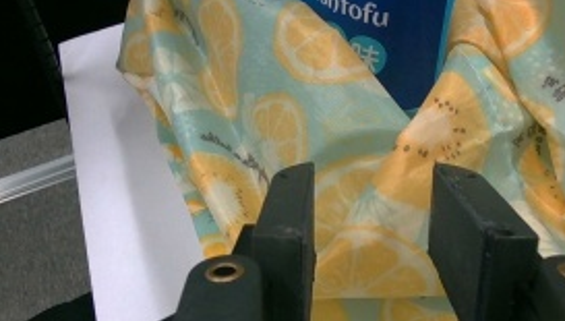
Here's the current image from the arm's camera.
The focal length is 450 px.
* **the surface at 174,222 depth:** 253 millimetres
* **closer one (the surface at 73,81, the surface at 557,27):** the surface at 557,27
* **the surface at 328,189/the surface at 94,114 farther from lens:** the surface at 94,114
* **depth of the surface at 466,17:** 160 millimetres
* **depth reading for the surface at 100,42:** 411 millimetres
* **3D dist the surface at 73,81 to the surface at 94,114:** 55 millimetres
* **Euclidean the surface at 466,17–the surface at 557,27:** 31 millimetres
* **the surface at 100,42–the surface at 328,189 distance:** 333 millimetres
